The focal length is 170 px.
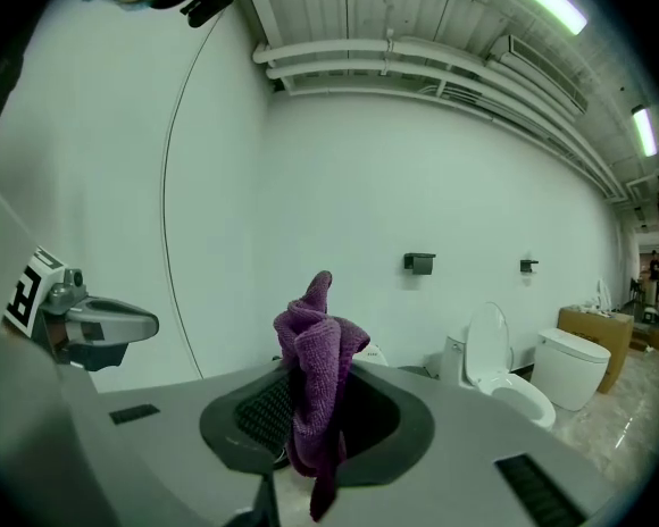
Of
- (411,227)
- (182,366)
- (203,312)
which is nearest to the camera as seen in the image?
(182,366)

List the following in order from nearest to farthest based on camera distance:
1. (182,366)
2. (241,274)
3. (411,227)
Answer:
(182,366) < (241,274) < (411,227)

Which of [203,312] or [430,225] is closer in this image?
[203,312]

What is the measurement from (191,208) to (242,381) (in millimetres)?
812

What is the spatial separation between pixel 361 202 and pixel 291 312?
114.6 centimetres

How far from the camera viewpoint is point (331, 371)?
0.076 m

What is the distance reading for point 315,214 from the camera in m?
1.151

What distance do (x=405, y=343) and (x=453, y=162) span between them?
1.434m

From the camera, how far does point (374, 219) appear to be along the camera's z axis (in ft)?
3.701

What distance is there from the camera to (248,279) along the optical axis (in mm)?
1065

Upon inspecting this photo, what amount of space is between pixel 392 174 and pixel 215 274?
1.293 meters

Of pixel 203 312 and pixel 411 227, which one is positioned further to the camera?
pixel 411 227

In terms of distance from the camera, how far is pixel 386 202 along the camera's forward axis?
1126mm

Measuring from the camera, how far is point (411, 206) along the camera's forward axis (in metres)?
1.116

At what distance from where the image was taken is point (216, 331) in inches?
28.83

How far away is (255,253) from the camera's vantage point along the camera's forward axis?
1.174 meters

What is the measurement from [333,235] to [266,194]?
0.587 m

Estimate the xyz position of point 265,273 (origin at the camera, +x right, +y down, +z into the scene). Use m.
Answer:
(-0.459, 0.068, 1.171)

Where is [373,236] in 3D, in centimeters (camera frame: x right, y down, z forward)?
(29.2, -17.9, 112.6)

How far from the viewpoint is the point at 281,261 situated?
1163 millimetres

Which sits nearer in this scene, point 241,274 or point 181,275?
point 181,275

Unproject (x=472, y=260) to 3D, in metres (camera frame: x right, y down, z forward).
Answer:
(1.053, -0.031, 1.075)

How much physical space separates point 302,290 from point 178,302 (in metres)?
0.751
